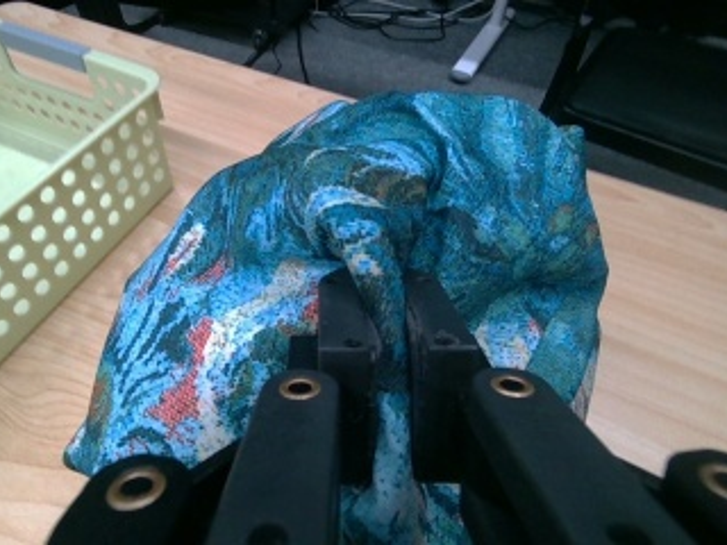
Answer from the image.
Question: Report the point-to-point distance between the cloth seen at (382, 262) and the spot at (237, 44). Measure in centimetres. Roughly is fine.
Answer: 188cm

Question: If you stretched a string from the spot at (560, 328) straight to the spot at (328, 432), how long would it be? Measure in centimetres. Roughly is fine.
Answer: 10cm

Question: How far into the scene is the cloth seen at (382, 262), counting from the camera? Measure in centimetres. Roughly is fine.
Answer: 9cm

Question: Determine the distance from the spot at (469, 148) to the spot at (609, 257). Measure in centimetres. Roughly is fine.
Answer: 24cm

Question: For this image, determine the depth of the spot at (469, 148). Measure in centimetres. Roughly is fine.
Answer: 14cm

